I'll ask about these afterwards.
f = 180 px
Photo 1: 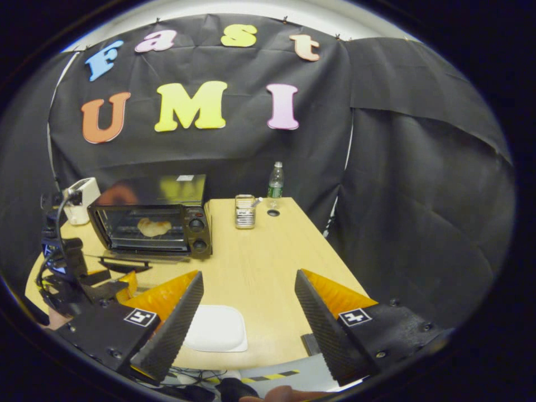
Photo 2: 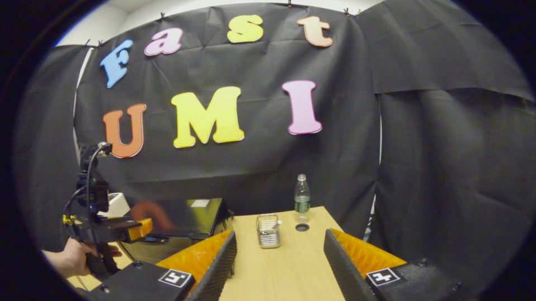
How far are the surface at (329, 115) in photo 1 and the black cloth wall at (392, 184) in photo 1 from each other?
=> 56.4 cm
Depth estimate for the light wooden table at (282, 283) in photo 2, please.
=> 32.3 cm
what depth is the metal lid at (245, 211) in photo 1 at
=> 60.3 cm
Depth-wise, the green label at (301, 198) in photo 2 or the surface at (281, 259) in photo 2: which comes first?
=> The surface at (281, 259) in photo 2
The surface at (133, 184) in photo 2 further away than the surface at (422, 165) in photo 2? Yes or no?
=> Yes
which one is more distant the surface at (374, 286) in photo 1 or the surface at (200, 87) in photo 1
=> The surface at (374, 286) in photo 1
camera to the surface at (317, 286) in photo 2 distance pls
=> 29.3 cm
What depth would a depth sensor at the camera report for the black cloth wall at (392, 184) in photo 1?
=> 73.1 cm
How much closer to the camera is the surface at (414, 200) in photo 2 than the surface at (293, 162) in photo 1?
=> 36.4 cm
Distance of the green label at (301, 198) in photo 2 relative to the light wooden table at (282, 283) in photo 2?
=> 37.2 cm
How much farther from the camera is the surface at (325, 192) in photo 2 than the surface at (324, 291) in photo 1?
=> 79.0 cm
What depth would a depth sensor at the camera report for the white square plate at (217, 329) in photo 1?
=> 24.4 cm
